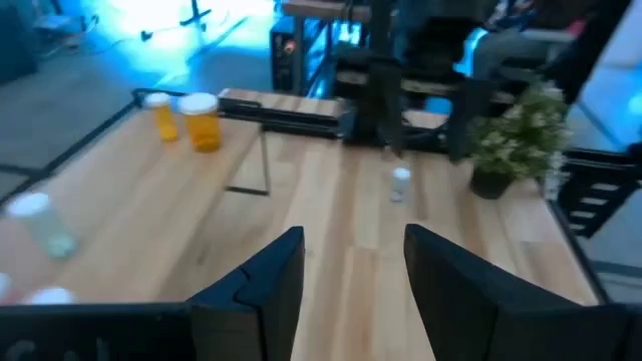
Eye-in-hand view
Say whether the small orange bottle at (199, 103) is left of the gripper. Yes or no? Yes
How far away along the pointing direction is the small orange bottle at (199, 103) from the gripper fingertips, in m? 0.314 m
